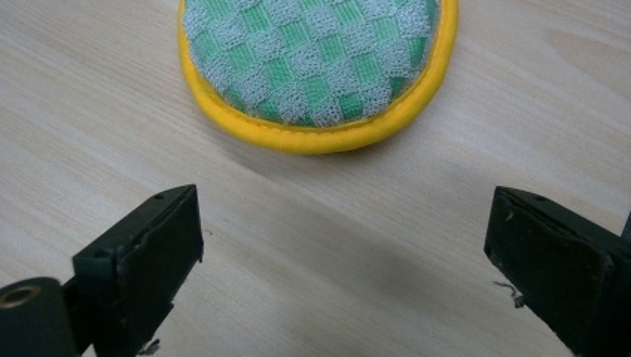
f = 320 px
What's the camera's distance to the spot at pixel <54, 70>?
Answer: approximately 0.158 m
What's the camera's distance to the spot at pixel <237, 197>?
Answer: approximately 0.142 m
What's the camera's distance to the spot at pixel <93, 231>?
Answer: approximately 0.143 m
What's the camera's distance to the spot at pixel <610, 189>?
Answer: approximately 0.133 m
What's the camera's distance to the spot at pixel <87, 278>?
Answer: approximately 0.057 m
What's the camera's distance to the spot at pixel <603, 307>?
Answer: approximately 0.057 m
